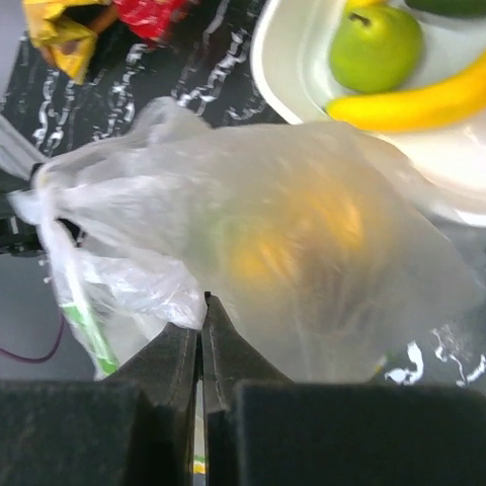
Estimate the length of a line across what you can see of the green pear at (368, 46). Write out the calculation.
True size ≈ 7.2 cm
Edge pixels: (335, 36), (417, 63)
Apparent size = √((417 − 335)² + (63 − 36)²) = 86 px
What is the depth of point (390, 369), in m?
0.42
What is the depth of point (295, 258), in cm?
17.4
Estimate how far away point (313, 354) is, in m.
0.17
